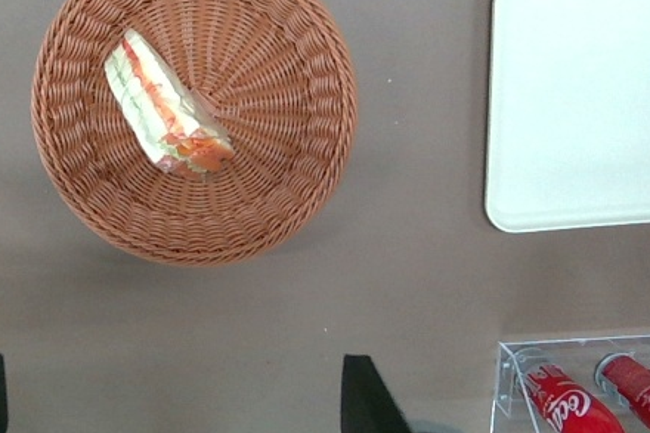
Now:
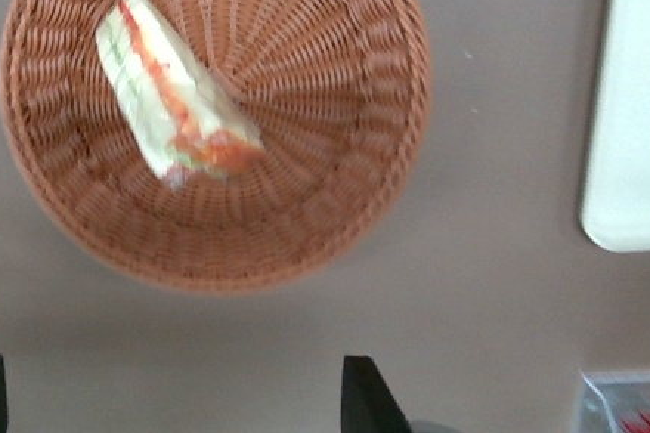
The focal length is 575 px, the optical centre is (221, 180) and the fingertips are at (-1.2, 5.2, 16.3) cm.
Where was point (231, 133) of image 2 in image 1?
[207, 133]
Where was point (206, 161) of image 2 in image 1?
[188, 155]
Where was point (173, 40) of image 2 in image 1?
[164, 68]
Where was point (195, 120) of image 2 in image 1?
[180, 122]
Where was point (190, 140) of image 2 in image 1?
[176, 136]
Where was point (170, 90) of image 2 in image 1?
[162, 102]
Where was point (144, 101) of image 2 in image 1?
[142, 110]
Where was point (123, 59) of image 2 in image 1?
[126, 82]
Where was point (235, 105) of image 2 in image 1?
[211, 117]
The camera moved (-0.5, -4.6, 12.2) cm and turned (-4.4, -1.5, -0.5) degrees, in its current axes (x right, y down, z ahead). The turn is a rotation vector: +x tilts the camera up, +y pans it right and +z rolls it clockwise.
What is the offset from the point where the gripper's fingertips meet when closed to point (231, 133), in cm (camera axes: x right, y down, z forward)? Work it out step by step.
Same point in image 1: (207, 133)
Lens distortion: small
With the camera's turn undone = (207, 133) rotated by (4.4, 1.5, 0.5) degrees = (223, 88)
Parallax in y = 88 - 133 = -45 px
Pixels from centre = 88 - 180 = -92 px
Depth = (focal length · move down - pixels from centre · move ahead) / parallax = (575 · (-4.6) - (-92) · 12.2) / (-45) = (-2645 - (-1122.4)) / (-45) = -1522.6 / (-45) = 33.8 cm
Right of the camera = (x - centre x) · depth / focal length = (231 - 221) · 33.8 / 575 = 0.6 cm
Down from the camera = (y - centre y) · depth / focal length = (133 - 180) · 33.8 / 575 = -2.8 cm
Offset = (right, down, depth) - fingertips = (0.6, -2.8, 33.8) - (-1.2, 5.2, 16.3) = (1.8, -8.0, 17.5) cm
Between the fingers? no
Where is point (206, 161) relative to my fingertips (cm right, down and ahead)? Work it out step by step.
Same point in image 1: (188, 155)
Lens distortion: small
With the camera's turn undone = (188, 155) rotated by (4.4, 1.5, 0.5) degrees = (203, 110)
Parallax in y = 110 - 161 = -51 px
Pixels from centre = 110 - 180 = -70 px
Depth = (focal length · move down - pixels from centre · move ahead) / parallax = (575 · (-4.6) - (-70) · 12.2) / (-51) = (-2645 - (-854)) / (-51) = -1791 / (-51) = 35.1 cm
Right of the camera = (x - centre x) · depth / focal length = (206 - 221) · 35.1 / 575 = -0.9 cm
Down from the camera = (y - centre y) · depth / focal length = (161 - 180) · 35.1 / 575 = -1.2 cm
Offset = (right, down, depth) - fingertips = (-0.9, -1.2, 35.1) - (-1.2, 5.2, 16.3) = (0.3, -6.4, 18.8) cm
Between the fingers? no
